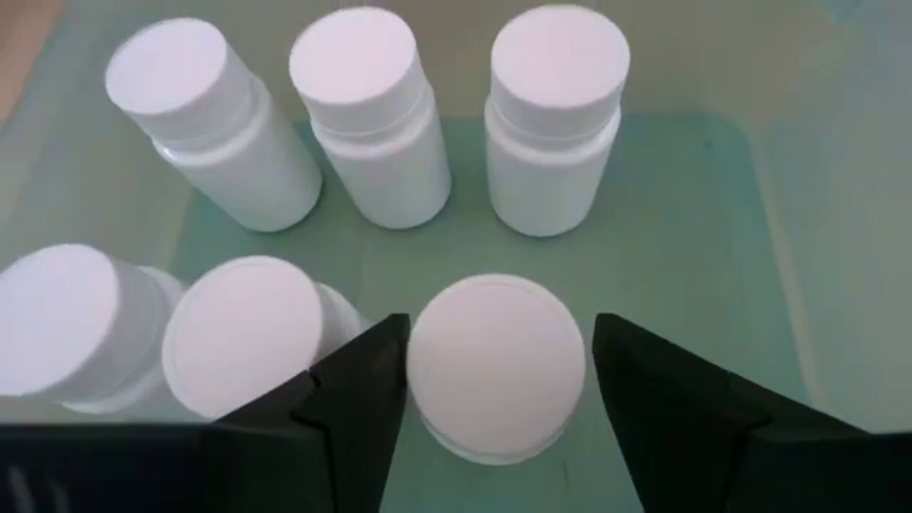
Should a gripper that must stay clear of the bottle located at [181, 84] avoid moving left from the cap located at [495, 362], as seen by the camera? Yes.
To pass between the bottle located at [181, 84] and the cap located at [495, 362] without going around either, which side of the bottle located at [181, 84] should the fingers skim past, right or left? Right.
